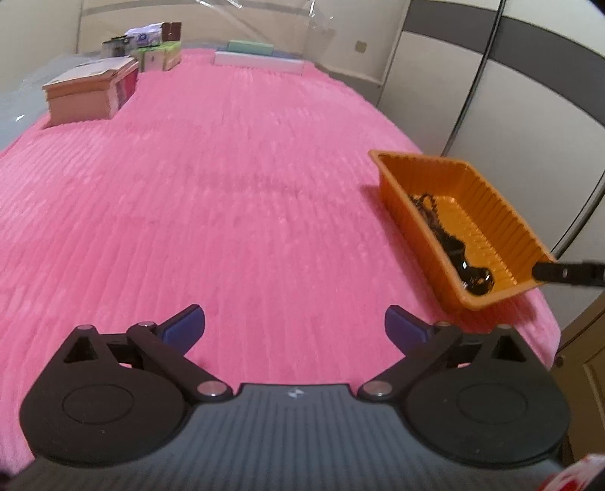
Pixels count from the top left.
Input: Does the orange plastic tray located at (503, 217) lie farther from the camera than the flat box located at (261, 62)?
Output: nope
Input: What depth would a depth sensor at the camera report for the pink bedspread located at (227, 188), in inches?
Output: about 13 inches
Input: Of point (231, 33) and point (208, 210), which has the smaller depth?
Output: point (208, 210)
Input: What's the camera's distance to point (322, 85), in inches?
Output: about 35 inches
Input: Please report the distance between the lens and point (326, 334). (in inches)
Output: about 9 inches
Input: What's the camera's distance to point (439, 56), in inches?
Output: about 52 inches
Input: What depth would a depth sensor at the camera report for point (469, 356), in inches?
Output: about 3 inches
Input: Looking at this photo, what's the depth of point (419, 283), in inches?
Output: about 11 inches
